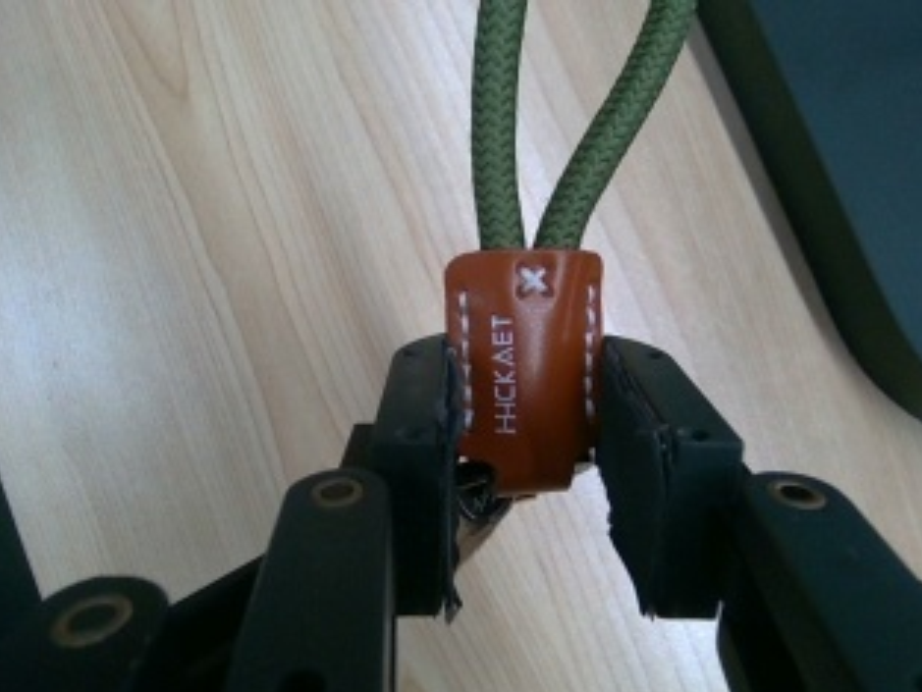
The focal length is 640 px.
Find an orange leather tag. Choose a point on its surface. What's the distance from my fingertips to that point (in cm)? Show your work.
Where the fingertips would meet: pixel (523, 390), depth ≈ 11.2 cm
Orange leather tag: pixel (522, 316), depth ≈ 9.3 cm
Forward = object depth - fingertip depth = 9.3 - 11.2 = -1.9 cm
Right of the fingertips ≈ -0.2 cm
Down from the fingertips ≈ -1.2 cm
Total distance = sqrt(forward^2 + right^2 + down^2) = sqrt((-1.9)^2 + (-0.2)^2 + (-1.2)^2) = 2.3 cm
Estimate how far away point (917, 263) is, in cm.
23.1
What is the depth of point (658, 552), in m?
0.077
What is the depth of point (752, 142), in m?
0.232
